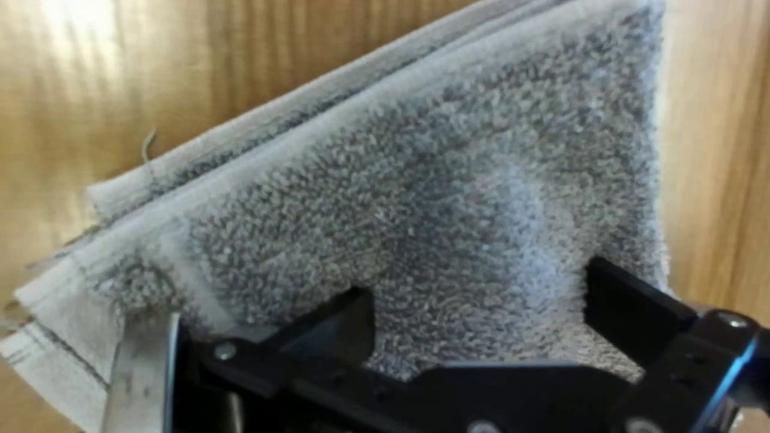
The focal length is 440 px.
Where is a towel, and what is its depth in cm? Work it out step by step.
Pixel: (440, 182)
Edge pixels: (94, 234), (657, 180)
Size in pixels = sqrt((657 - 94)^2 + (234 - 180)^2) = 566 px
Actual size ≈ 16.2 cm
Distance from the camera = focal length * actual size / size in pixels = 440 * 16.2 / 566 = 12.6 cm
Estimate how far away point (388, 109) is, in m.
0.117
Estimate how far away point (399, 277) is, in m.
0.137
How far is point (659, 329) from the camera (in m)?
0.116
